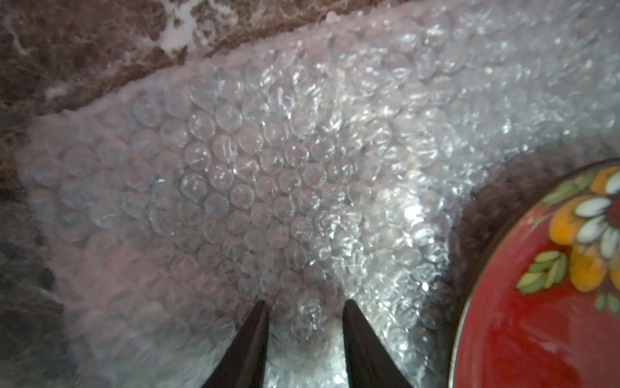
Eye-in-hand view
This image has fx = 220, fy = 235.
* **left/right shift for the bubble wrap sheet at (x=278, y=173):** 1.2 cm left
* **L/R of the red plate at (x=539, y=333) w.r.t. gripper:** right
* **the bubble wrap sheet at (x=278, y=173) forward offset from fingertips along the gripper's pointing direction:** 2.6 cm
* **in-hand camera vertical offset from the gripper's centerline to the bubble wrap sheet at (x=278, y=173):** 5.0 cm up
